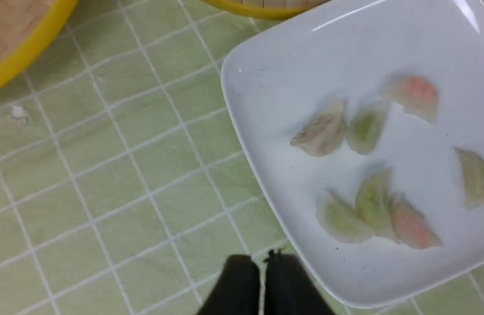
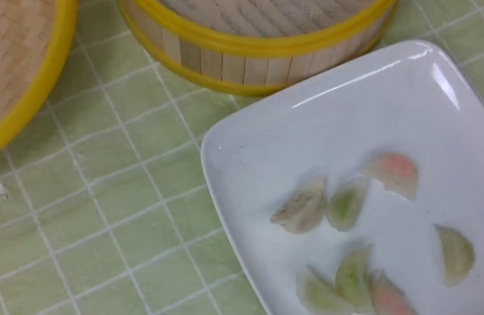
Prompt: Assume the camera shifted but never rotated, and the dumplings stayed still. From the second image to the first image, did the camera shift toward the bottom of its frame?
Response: Yes.

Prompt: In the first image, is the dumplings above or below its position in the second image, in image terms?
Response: Above.

